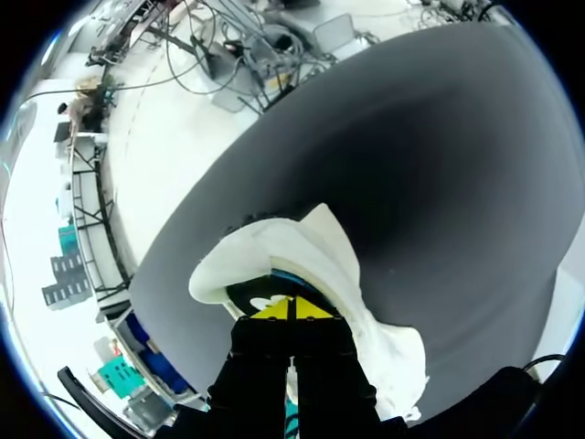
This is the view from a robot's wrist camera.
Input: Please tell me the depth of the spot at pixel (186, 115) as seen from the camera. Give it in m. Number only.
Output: 1.120
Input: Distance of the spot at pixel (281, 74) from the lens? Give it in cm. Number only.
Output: 73.7
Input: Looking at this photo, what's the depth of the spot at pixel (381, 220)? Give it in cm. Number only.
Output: 15.7
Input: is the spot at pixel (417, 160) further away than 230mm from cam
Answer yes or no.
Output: No.
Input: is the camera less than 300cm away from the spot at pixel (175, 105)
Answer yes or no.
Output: Yes.
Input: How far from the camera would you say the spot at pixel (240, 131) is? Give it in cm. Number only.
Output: 96.5
